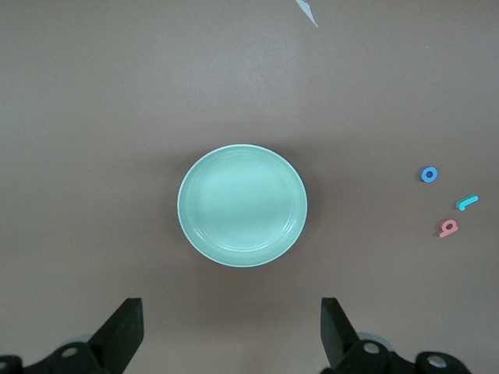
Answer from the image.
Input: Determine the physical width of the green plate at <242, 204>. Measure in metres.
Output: I'd estimate 0.197m.
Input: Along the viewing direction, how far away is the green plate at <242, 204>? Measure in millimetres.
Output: About 480mm.
